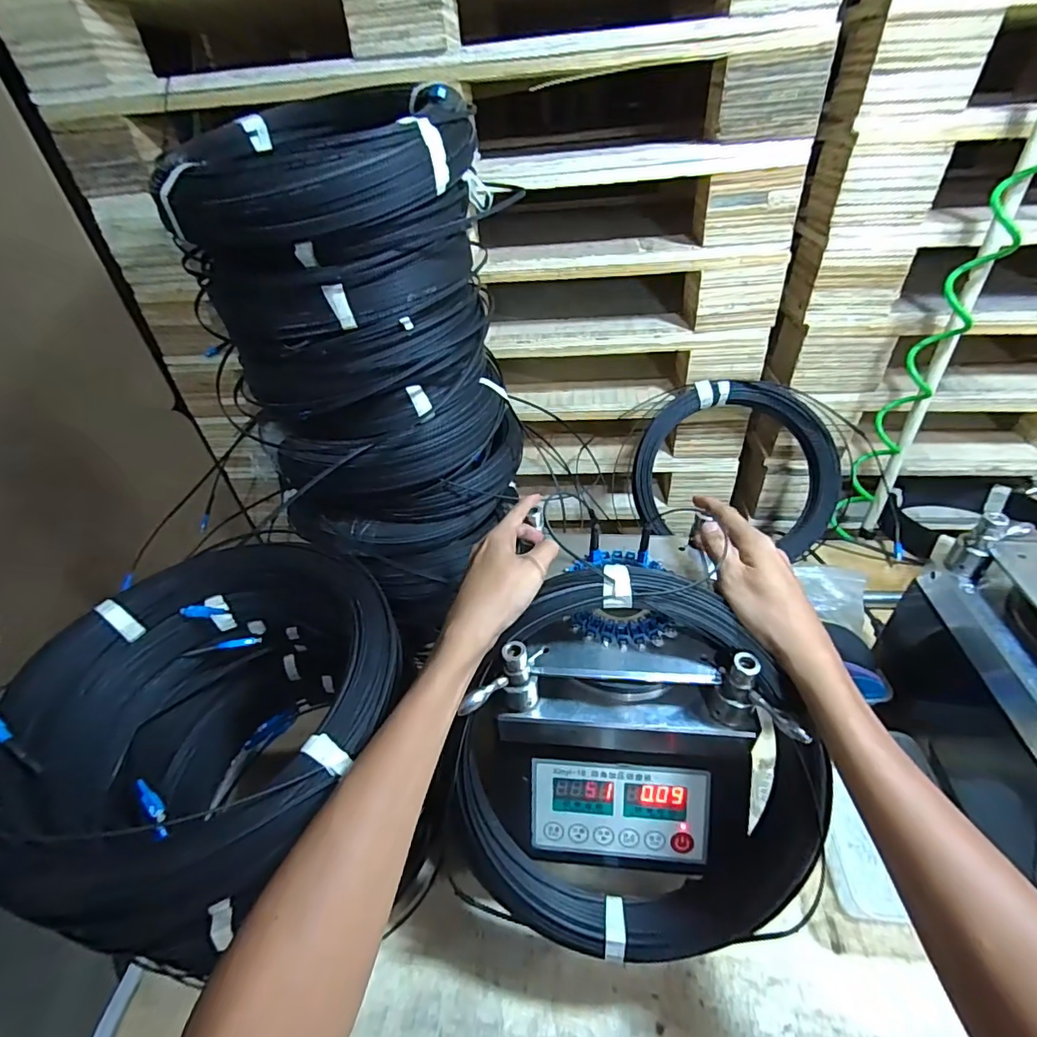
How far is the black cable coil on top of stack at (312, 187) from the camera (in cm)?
55.1
